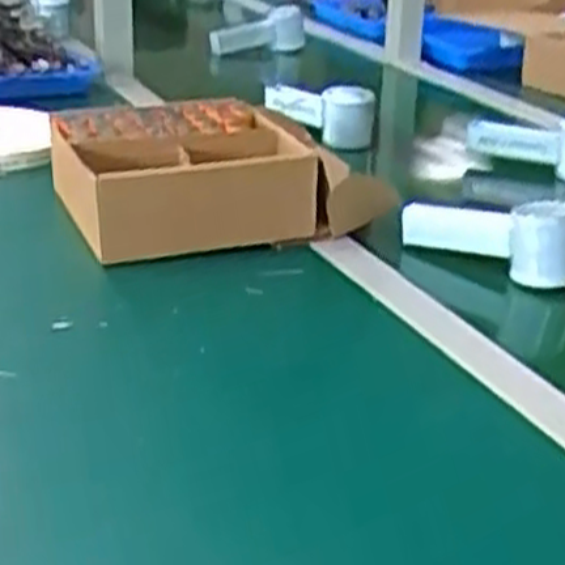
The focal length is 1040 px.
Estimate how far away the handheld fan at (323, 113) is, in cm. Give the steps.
Opposite edges: (264, 105), (375, 106)
Physical span: about 12.4 cm
Span in the image = sqrt((375 - 264)^2 + (106 - 105)^2) = 111 px
Depth = focal length * physical span / span in the image = 1040 * 12.4 / 111 = 116.2 cm
